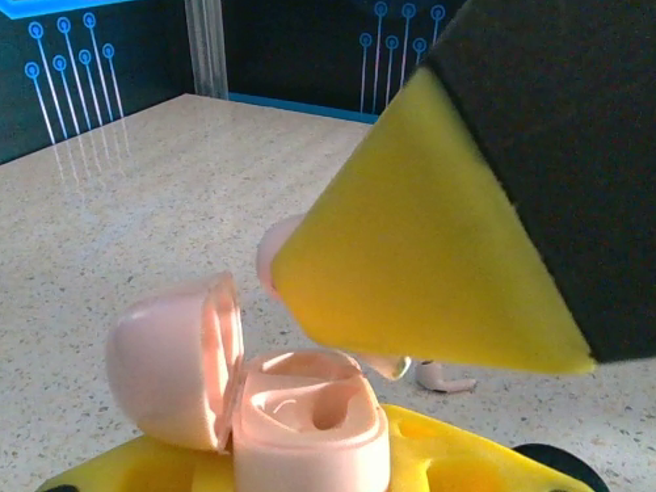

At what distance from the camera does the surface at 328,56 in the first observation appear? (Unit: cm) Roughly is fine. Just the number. 71
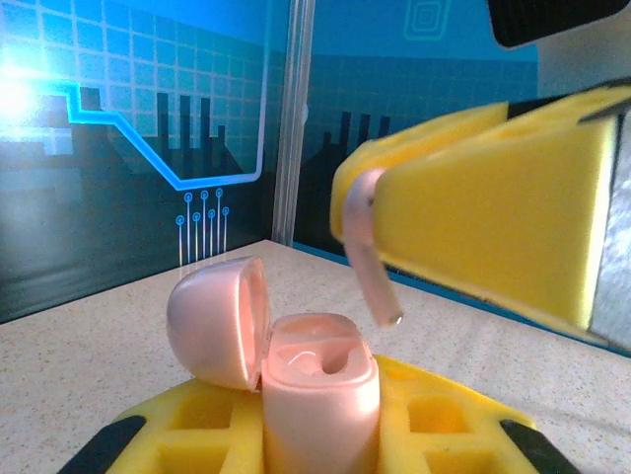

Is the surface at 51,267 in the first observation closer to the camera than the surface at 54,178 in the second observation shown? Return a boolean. True
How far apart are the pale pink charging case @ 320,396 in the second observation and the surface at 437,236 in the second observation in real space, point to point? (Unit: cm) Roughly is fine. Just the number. 3
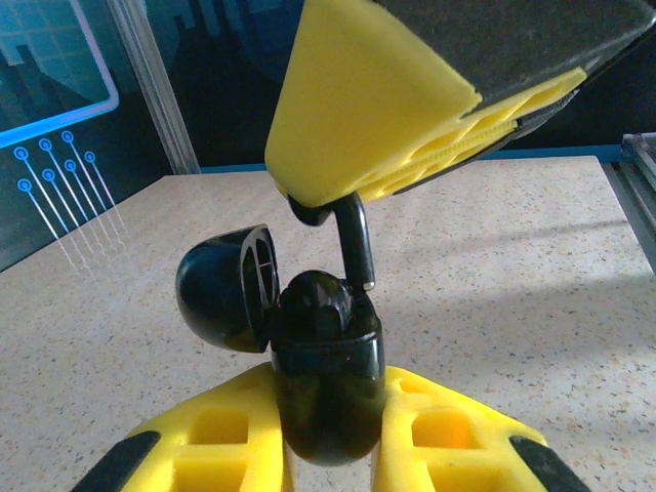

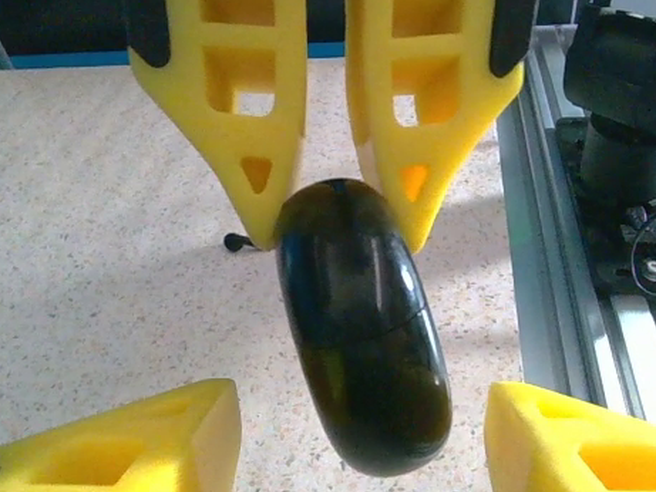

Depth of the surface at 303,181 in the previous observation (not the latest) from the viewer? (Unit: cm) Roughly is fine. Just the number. 8
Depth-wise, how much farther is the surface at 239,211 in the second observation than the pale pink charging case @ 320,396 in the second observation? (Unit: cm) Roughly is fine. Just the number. 74
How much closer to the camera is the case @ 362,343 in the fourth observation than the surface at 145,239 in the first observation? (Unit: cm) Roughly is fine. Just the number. 34
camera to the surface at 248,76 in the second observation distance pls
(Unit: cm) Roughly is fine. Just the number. 73
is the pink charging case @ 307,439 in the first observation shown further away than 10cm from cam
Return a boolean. False
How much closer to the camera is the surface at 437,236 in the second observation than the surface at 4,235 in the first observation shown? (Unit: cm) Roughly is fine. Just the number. 35
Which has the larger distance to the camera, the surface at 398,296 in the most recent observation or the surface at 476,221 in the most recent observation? surface at 476,221 in the most recent observation
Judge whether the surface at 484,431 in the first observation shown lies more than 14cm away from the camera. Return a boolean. True
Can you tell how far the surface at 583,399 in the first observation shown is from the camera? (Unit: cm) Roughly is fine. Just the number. 28
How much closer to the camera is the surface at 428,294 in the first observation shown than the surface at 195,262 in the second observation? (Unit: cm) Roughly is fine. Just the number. 66
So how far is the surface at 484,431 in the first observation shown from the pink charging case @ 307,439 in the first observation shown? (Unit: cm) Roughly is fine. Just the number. 23
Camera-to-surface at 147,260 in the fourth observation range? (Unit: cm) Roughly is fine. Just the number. 43
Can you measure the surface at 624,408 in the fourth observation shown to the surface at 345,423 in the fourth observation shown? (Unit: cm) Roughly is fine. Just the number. 28
